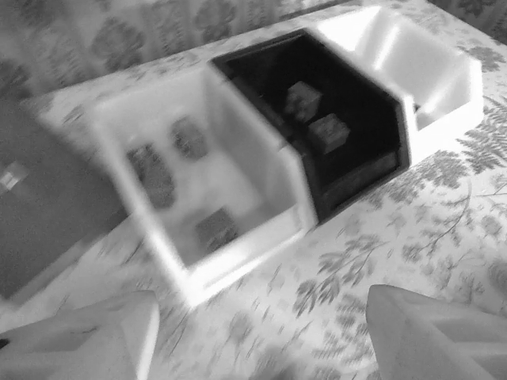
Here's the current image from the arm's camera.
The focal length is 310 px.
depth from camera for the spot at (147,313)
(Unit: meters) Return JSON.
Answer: {"value_m": 0.09}
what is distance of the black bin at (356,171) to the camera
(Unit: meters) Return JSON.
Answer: {"value_m": 0.27}
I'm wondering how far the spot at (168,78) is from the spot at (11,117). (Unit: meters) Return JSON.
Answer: {"value_m": 0.19}
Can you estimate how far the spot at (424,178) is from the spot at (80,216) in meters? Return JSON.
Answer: {"value_m": 0.34}
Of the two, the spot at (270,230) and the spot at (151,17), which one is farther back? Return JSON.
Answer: {"value": "spot at (151,17)"}
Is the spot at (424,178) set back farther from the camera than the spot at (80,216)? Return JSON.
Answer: {"value": true}
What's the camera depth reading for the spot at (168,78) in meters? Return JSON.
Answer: {"value_m": 0.28}
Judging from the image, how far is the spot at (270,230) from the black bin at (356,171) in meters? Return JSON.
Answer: {"value_m": 0.10}
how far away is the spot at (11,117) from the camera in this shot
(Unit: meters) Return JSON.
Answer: {"value_m": 0.32}
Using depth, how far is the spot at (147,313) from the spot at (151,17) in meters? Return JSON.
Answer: {"value_m": 0.41}
